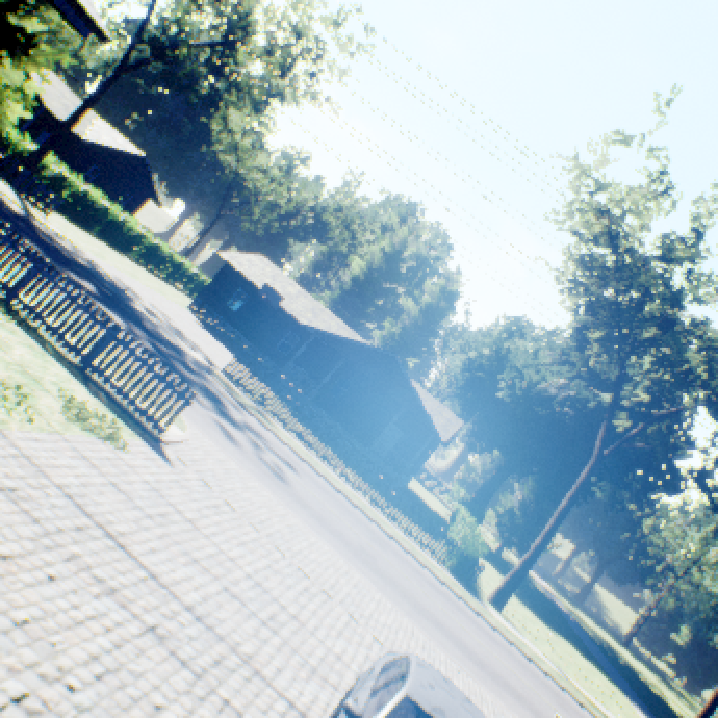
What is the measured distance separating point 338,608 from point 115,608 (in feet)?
21.9

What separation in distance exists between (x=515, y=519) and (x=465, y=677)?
50.0 metres

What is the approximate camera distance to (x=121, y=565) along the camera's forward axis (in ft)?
30.1

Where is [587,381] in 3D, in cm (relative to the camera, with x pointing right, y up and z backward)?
(1950, -191, -5441)

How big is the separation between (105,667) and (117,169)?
173 ft

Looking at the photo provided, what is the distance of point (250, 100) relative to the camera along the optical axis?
124 ft

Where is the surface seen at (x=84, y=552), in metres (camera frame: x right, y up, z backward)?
(-3.33, -2.38, -8.77)

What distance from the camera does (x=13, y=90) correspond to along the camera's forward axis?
18064mm

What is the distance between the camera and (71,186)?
43.5 metres

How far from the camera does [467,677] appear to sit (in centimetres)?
1630

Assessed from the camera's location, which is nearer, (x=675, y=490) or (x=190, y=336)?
(x=675, y=490)

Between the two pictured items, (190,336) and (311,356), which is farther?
(311,356)

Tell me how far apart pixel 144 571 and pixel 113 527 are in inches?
35.5

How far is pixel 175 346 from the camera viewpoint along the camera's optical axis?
29.1 meters

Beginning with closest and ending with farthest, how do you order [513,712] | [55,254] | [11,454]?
[11,454], [513,712], [55,254]

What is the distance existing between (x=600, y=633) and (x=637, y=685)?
23.2 m

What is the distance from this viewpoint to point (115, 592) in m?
8.48

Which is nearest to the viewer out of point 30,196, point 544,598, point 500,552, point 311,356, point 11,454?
point 11,454

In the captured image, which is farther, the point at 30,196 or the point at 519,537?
the point at 519,537

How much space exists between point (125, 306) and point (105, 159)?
93.0 ft

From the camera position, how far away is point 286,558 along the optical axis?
47.3 feet

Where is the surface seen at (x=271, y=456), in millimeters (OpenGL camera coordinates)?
(-2804, -3275, -23115)

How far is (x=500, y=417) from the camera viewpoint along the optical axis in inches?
2240
